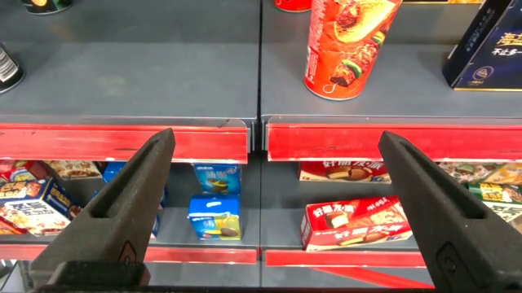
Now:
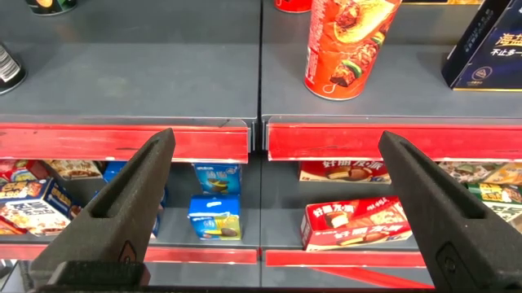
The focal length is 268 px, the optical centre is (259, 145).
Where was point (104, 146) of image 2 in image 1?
[103, 146]
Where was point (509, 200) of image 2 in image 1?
[509, 200]
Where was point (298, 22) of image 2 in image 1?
[297, 21]
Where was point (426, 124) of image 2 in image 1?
[426, 124]
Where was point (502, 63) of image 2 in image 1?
[503, 62]
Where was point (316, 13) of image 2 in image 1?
[316, 12]
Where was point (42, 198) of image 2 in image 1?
[41, 199]
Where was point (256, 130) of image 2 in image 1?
[256, 130]
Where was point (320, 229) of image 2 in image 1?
[320, 229]
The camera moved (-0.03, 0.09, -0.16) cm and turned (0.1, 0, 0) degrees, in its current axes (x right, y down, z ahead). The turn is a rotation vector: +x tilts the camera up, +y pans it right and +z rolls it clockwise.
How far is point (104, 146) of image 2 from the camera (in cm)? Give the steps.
Same point in image 1: (103, 146)
Lens distortion: small
Without the rotation = (103, 146) rotated by (-0.1, 0, 0) degrees = (103, 146)
Shift in x = 103 - 104 = -1 px, too small to triangulate
Depth ≈ 27.9 cm
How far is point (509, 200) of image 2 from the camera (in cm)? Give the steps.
Same point in image 1: (509, 200)
Lens distortion: small
Without the rotation = (509, 200) rotated by (-0.1, 0, 0) degrees = (509, 200)
Shift in x = 509 - 509 = 0 px, too small to triangulate
Depth ≈ 48.0 cm
